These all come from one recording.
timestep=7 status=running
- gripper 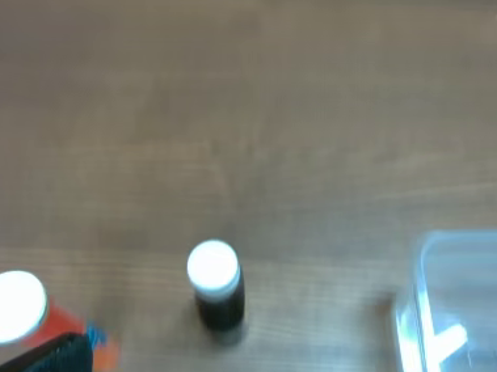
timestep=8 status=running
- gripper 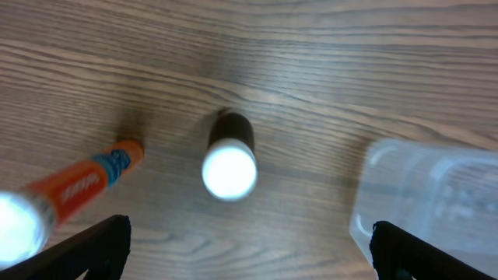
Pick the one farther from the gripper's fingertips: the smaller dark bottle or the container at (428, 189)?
container

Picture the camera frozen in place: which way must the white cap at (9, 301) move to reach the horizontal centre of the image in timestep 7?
right

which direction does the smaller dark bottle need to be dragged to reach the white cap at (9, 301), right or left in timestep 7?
left

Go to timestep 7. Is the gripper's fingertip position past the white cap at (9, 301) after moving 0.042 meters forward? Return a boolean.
false

